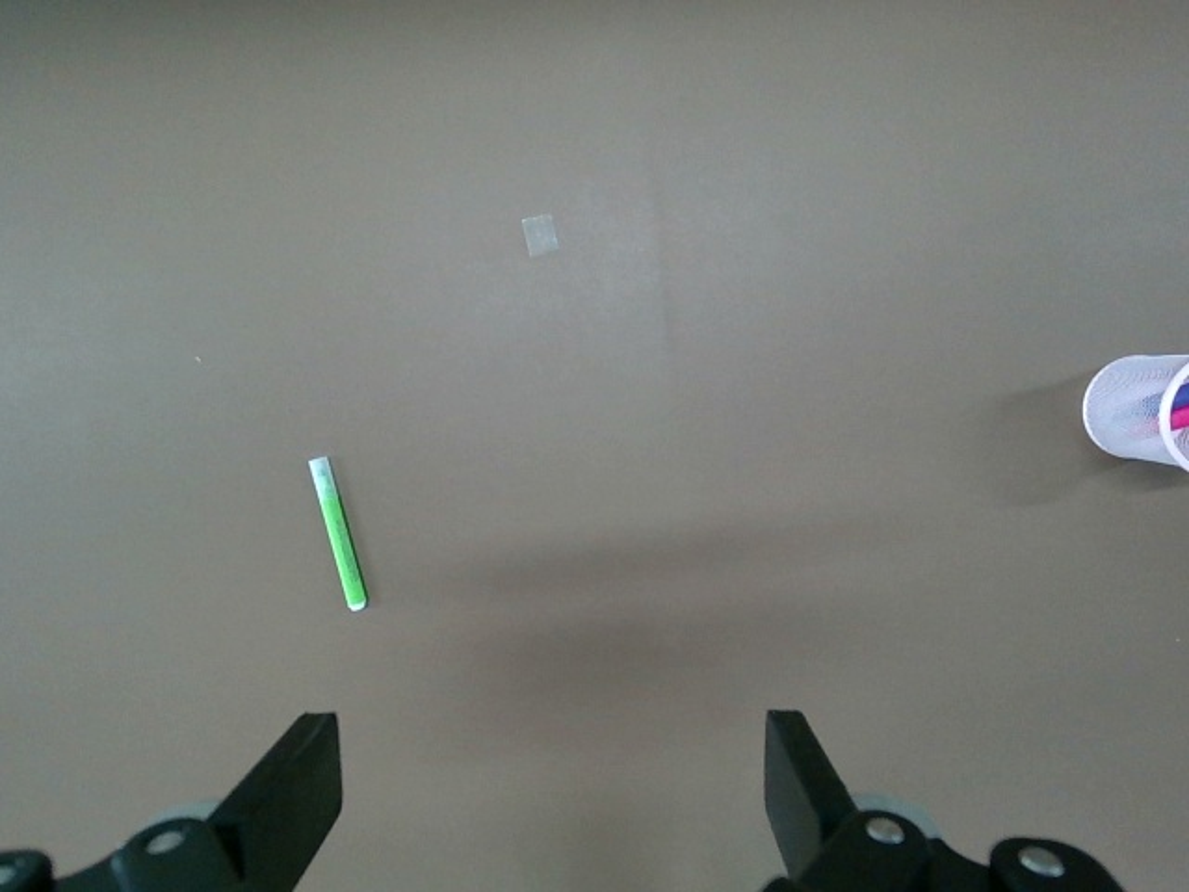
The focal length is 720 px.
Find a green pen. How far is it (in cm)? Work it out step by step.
Position in the image: (320, 465)
Opposite edges: (318, 457), (359, 610)
Span in the image = √((359 - 318)² + (610 - 457)²) = 158 px
Real span ≈ 13.3 cm
Distance from the camera = focal length · real span / span in the image = 720 · 13.3 / 158 = 60.6 cm
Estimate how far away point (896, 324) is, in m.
0.563
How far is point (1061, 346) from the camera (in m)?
0.558
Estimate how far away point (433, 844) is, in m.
0.633
